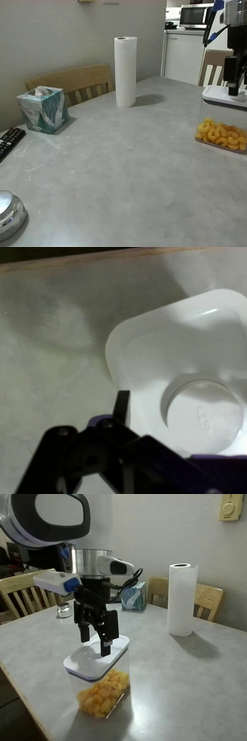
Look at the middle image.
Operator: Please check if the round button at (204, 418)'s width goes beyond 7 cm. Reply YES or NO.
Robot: NO.
